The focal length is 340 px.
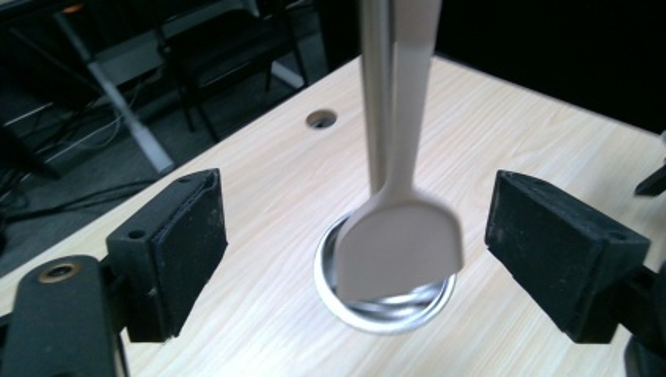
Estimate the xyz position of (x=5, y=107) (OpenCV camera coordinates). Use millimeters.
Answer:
(-1626, -403, 1683)

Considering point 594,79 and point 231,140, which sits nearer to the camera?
point 231,140

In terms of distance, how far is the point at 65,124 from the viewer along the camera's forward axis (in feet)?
5.764

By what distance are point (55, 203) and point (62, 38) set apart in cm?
70.4

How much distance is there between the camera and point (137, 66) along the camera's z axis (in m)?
1.443

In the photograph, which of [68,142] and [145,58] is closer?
[145,58]

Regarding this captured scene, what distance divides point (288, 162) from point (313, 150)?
41 mm

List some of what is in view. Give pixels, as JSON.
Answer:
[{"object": "spatula", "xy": [401, 244]}]

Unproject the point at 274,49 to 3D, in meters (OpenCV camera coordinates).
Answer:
(-0.204, -0.481, 1.175)

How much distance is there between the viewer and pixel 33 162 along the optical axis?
1.261 metres

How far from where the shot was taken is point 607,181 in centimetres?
40.0

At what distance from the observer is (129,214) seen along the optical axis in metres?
0.459

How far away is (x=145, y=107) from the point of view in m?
1.777

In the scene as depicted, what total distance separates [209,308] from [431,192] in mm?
285

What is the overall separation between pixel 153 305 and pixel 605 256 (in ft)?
0.302

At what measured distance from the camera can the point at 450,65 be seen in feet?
1.930

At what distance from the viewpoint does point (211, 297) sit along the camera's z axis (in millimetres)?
365

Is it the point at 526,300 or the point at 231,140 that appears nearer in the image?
the point at 526,300
